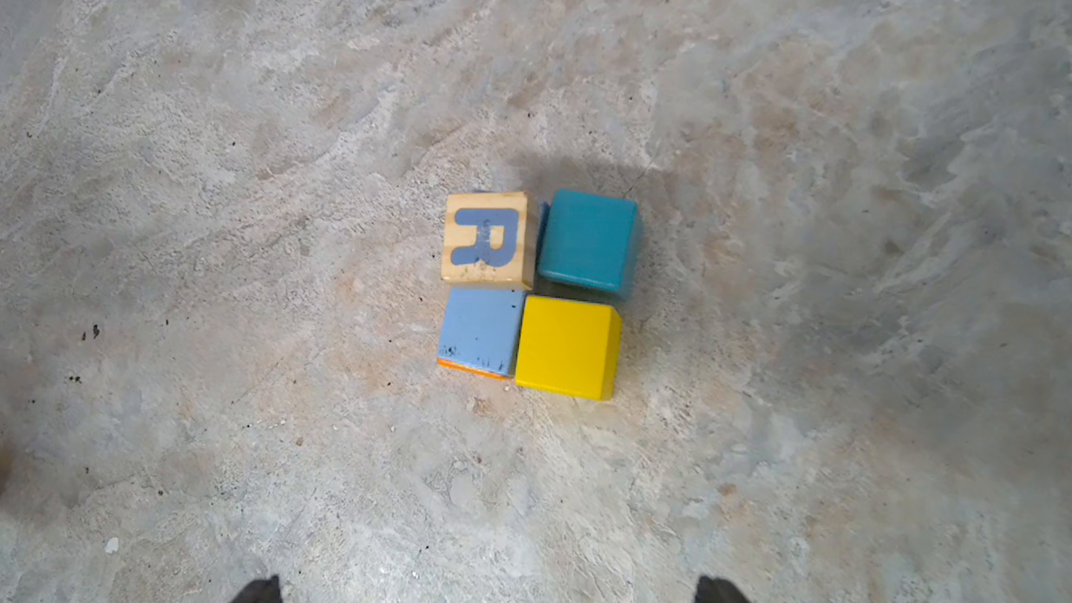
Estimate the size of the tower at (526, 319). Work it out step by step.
Real size ≈ 6.1 cm
Edge pixels: (517, 383), (545, 203)
Apparent size = √((545 − 517)² + (383 − 203)²) = 182 px
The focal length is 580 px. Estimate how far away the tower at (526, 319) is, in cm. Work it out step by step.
Distance from the camera = focal length × real size ÷ apparent size = 580 × 6.1 ÷ 182 = 19.4 cm
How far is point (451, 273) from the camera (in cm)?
20.3
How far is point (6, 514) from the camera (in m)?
0.317
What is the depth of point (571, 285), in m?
0.222
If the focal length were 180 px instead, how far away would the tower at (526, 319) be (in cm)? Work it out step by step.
Distance from the camera = focal length × real size ÷ apparent size = 180 × 6.1 ÷ 182 = 6.0 cm
